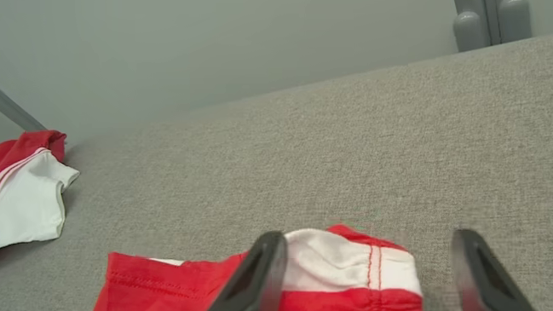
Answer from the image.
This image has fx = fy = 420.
the spot at (140, 22) or the spot at (14, 63) farther away = The spot at (14, 63).
the spot at (498, 72) or the spot at (121, 156) farther away = The spot at (121, 156).
the spot at (17, 192) or the spot at (391, 20) farther away = The spot at (391, 20).
the spot at (20, 161) camera distance = 18.4 inches.
direct distance the spot at (498, 72)–the spot at (17, 192) = 16.7 inches.
